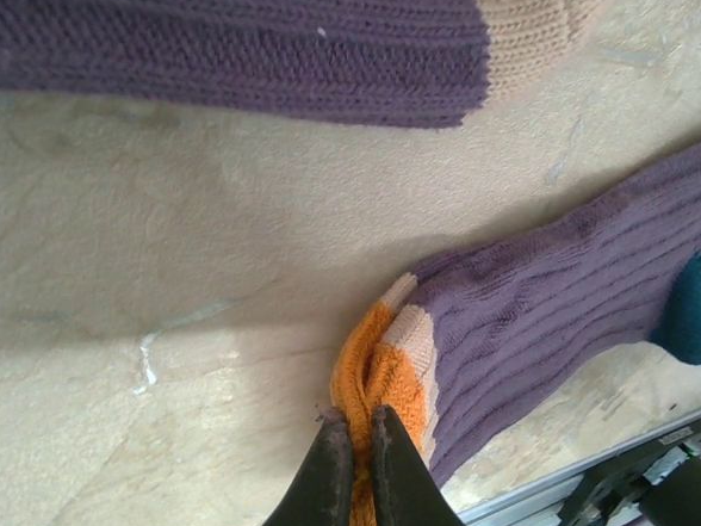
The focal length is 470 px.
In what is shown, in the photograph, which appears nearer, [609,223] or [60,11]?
[60,11]

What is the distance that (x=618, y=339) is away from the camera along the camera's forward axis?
0.596ft

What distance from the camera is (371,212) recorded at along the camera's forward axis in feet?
0.342

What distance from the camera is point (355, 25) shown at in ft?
0.205

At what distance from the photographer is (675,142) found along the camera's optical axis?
0.480ft

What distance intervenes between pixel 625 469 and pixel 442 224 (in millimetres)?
300

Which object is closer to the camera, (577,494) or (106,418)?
(106,418)

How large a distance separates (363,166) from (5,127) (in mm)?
60

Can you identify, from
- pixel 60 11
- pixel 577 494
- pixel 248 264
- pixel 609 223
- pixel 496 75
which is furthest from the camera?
pixel 577 494

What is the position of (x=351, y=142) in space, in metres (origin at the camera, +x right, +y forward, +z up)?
(0.000, 0.092, 0.024)

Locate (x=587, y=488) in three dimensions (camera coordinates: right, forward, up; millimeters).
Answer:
(158, 305, -151)

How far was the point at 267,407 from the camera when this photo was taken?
12.2 cm

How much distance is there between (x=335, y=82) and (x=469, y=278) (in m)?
0.071

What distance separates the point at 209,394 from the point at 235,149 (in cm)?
6.0

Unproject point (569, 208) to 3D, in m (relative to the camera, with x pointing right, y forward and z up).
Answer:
(0.065, 0.138, 0.016)

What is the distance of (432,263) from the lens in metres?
0.118

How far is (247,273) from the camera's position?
0.097 metres

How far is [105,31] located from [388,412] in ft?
0.232

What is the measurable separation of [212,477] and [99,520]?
0.028 meters

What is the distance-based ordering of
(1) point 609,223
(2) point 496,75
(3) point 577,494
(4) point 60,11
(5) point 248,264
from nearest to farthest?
(4) point 60,11, (2) point 496,75, (5) point 248,264, (1) point 609,223, (3) point 577,494

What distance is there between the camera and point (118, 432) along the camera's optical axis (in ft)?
0.340

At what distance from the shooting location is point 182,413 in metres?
0.109

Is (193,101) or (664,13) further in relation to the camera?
(664,13)
